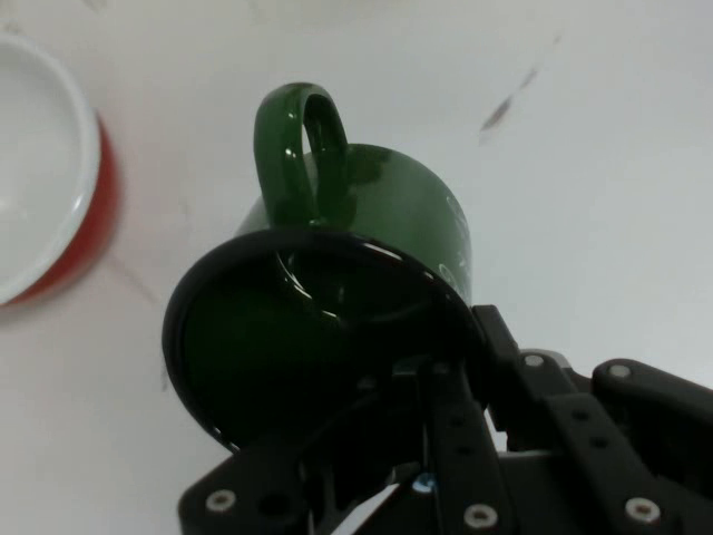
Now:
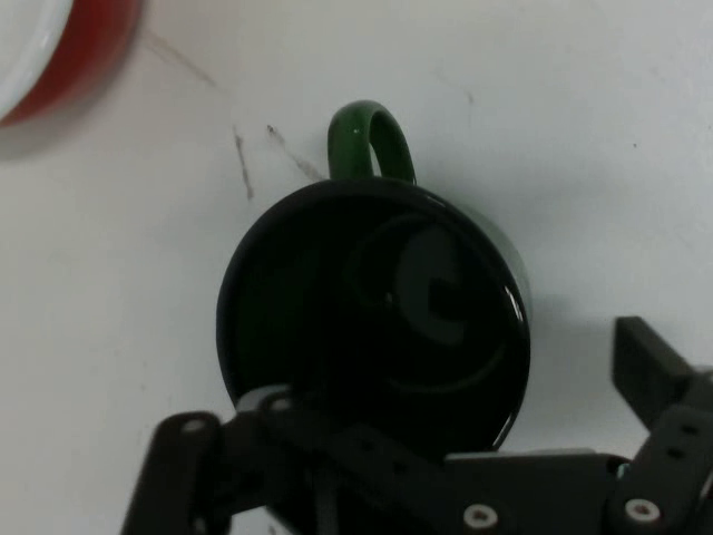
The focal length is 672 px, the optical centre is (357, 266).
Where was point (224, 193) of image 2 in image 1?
[143, 388]
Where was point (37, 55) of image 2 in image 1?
[33, 272]
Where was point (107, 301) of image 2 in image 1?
[16, 463]
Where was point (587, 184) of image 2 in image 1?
hidden
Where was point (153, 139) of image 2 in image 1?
[94, 335]
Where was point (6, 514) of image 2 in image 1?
out of view
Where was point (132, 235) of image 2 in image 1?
[54, 410]
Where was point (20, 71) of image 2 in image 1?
[16, 281]
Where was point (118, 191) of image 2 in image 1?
[53, 371]
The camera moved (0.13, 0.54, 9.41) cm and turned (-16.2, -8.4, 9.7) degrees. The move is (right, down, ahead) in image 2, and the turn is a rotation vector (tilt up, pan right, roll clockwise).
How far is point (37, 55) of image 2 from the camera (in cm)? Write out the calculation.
Same point in image 1: (33, 272)
Lens distortion: small
With the camera's turn undone = (33, 272) rotated by (16.2, 8.4, -9.7) degrees = (130, 129)
Disparity in x = 130 - 37 = 93 px
Pixels from centre = 130 - 357 = -227 px
Depth = (focal length × move right - pixels from centre × move ahead) / disparity = (672 × 0.13 - (-227) × 9.41) / 93 = (87.36 - (-2136.07)) / 93 = 2223.43 / 93 = 23.9 cm
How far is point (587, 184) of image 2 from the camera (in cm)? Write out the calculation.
Same point in image 1: hidden, so can't triangulate
Depth ≈ 25.2 cm
